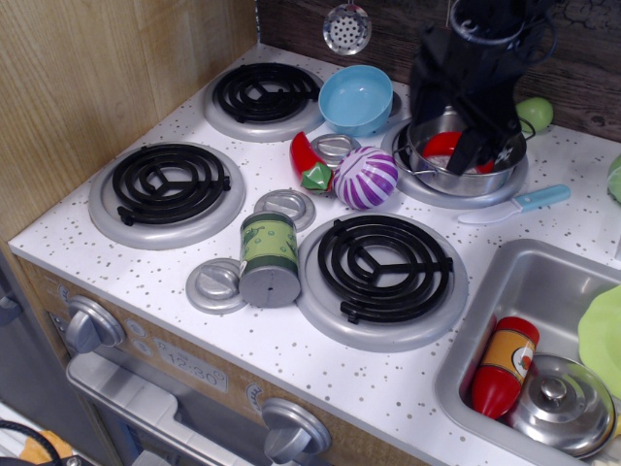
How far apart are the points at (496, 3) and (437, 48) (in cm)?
7.8
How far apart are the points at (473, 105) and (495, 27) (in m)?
0.054
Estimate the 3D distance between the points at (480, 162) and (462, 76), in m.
0.076
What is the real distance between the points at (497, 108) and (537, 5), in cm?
6.5
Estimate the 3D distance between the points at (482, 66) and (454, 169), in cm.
8.2
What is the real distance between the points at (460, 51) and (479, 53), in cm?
1.7
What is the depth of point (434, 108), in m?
0.429
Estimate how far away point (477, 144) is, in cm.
36.5
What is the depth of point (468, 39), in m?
0.323
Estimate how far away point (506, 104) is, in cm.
35.8
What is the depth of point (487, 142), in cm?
36.7
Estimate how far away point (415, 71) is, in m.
0.396
